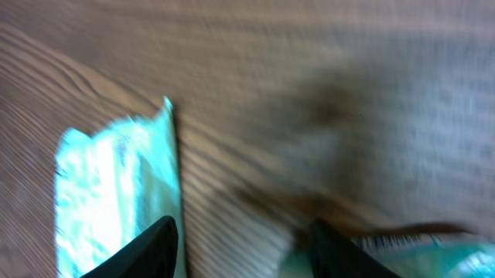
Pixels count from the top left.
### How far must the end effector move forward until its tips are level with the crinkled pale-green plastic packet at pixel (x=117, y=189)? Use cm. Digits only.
2.5

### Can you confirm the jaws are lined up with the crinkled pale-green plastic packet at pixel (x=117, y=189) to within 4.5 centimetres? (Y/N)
N

